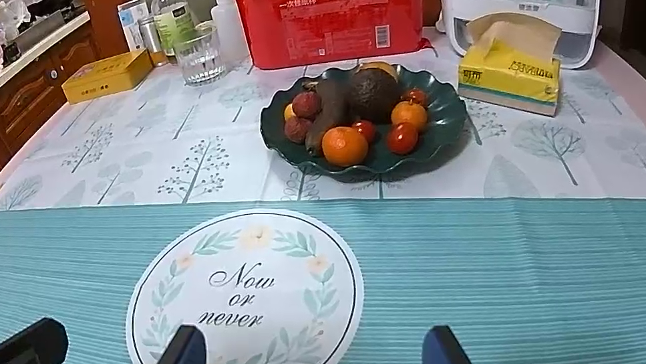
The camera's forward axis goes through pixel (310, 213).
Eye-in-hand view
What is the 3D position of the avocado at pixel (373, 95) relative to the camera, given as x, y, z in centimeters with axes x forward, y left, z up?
(43.4, -6.6, 14.3)

